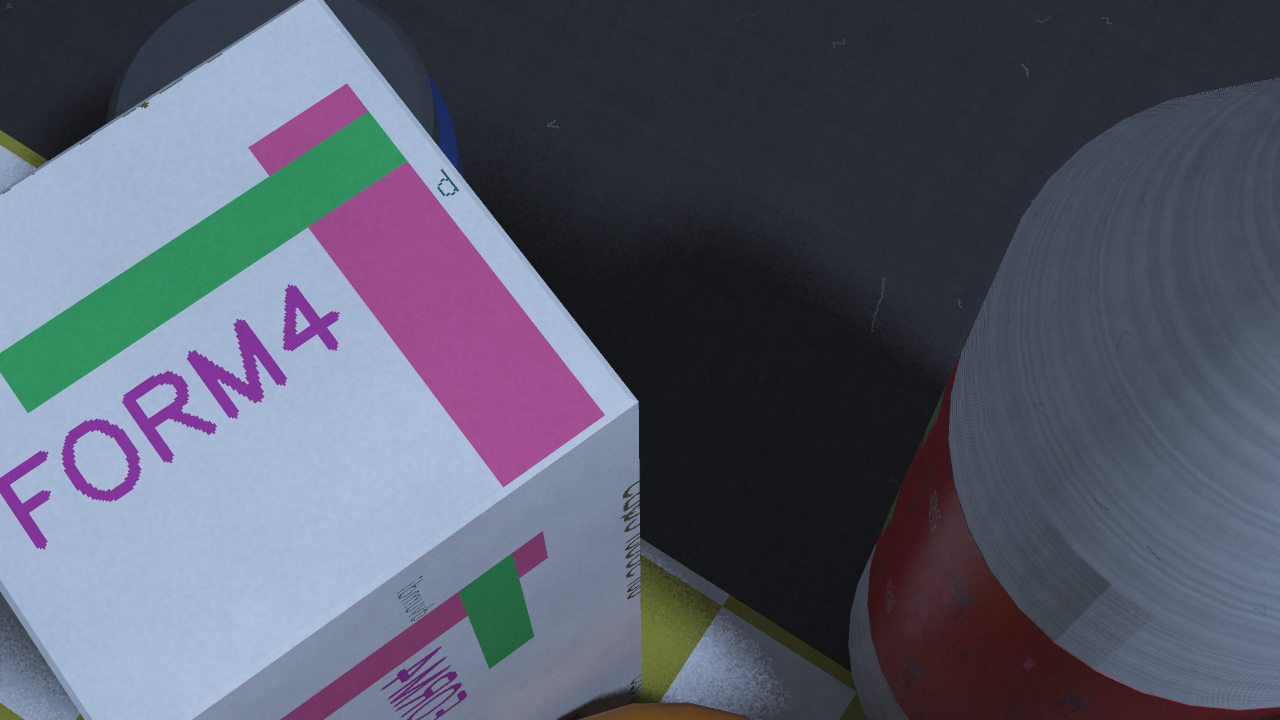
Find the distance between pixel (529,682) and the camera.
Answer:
The depth is 33.6cm.
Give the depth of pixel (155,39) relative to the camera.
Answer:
35.1cm, roughly.
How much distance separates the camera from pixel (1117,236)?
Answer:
Looks like 23.3cm.
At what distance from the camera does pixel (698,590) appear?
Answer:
Approximately 43.4cm.
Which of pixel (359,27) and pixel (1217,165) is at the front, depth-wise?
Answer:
Pixel (1217,165) sits closer.
